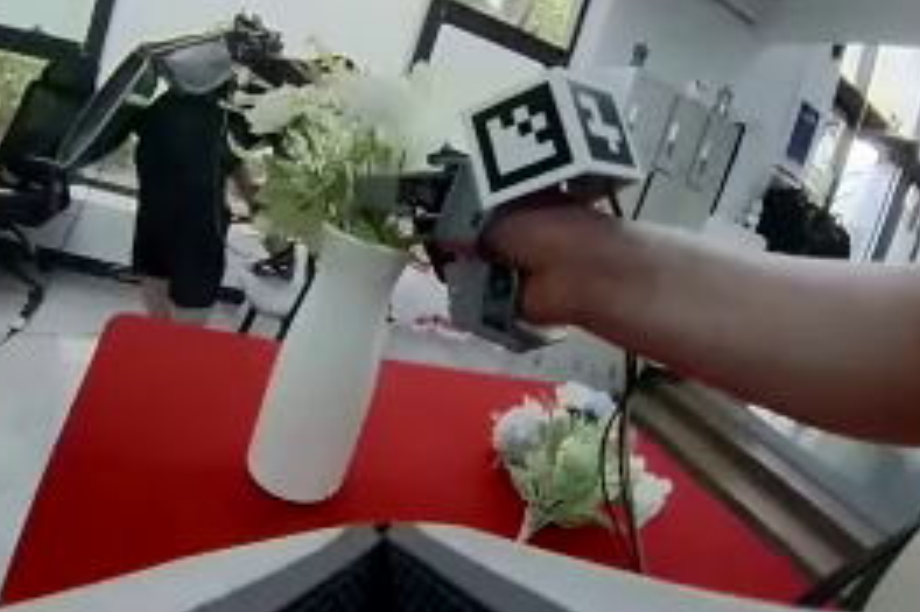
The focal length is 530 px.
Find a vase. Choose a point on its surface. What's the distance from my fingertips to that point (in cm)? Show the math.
Where the fingertips would meet: pixel (424, 511), depth ~ 11.0 cm
Vase: pixel (323, 382), depth ~ 40.6 cm
Ahead = object depth - fingertip depth = 40.6 - 11.0 = 29.6 cm
Right of the fingertips ~ -5.8 cm
Down from the fingertips ~ 3.6 cm
Total distance = sqrt(ahead**2 + right**2 + down**2) = sqrt(29.6**2 + (-5.8)**2 + 3.6**2) = 30.4 cm
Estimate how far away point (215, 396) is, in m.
0.556
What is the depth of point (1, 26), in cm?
236.9
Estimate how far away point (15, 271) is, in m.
2.137
